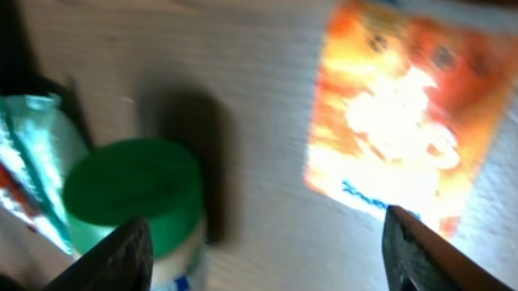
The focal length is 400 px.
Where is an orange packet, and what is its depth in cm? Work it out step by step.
Pixel: (419, 73)
Endpoints: (319, 76), (496, 128)
Size in the image = sqrt((496 - 319)^2 + (128 - 76)^2) = 184 px
True size: about 4.9 cm
Distance from the camera = focal length * true size / size in the image = 400 * 4.9 / 184 = 10.7 cm
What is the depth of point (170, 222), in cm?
17.6
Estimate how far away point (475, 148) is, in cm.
10.6
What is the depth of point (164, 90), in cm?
20.2
